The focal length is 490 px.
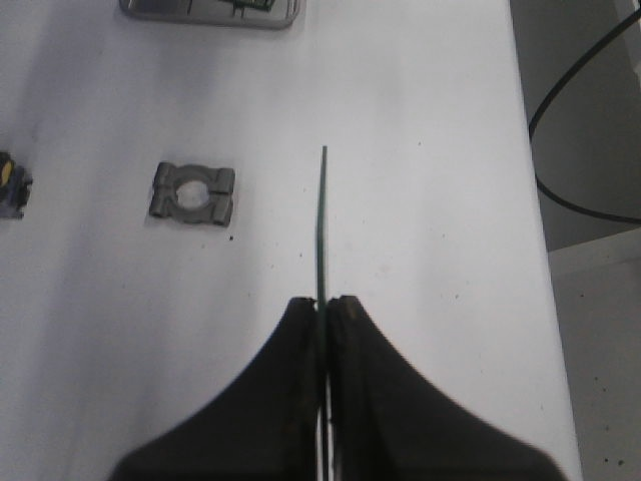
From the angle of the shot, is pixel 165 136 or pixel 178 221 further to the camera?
pixel 165 136

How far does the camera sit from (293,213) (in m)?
0.339

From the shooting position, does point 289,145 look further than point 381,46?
No

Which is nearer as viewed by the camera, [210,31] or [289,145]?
[289,145]

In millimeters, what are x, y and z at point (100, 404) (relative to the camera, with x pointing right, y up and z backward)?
(-127, -107, -286)

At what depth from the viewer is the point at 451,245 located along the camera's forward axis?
1.091ft

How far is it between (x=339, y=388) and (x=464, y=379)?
0.225 meters

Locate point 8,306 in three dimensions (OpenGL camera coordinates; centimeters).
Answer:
(-19.5, -5.5, -30.8)

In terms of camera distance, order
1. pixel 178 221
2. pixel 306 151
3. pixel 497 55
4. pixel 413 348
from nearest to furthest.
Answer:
pixel 413 348 → pixel 178 221 → pixel 306 151 → pixel 497 55

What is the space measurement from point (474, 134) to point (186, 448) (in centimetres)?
35.0

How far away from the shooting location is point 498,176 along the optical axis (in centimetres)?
35.6

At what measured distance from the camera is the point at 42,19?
40.6cm

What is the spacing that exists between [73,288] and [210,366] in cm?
10.3

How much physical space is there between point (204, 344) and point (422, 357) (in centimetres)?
13.3

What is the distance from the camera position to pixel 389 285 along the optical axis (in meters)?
0.320

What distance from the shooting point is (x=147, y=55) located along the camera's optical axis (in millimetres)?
394

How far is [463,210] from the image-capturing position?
1.127 ft

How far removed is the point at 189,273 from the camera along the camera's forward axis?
0.320m

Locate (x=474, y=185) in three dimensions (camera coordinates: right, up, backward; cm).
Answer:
(10.9, 2.3, -35.2)

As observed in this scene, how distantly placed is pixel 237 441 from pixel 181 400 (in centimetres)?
25.0

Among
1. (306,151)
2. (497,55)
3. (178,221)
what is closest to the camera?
(178,221)

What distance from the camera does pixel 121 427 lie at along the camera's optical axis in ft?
0.922

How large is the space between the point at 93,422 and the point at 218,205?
146 millimetres
